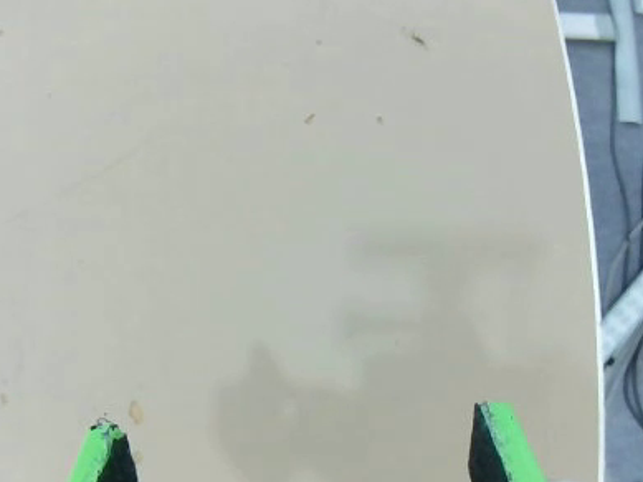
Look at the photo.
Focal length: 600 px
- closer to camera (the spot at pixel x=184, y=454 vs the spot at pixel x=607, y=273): The spot at pixel x=184, y=454.
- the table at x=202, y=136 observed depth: 28.9 cm.
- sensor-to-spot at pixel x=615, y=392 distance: 97.7 cm.
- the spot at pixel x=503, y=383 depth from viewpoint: 26.6 cm.
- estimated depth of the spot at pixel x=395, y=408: 26.8 cm.
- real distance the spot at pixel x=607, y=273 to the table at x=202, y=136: 92.5 cm.
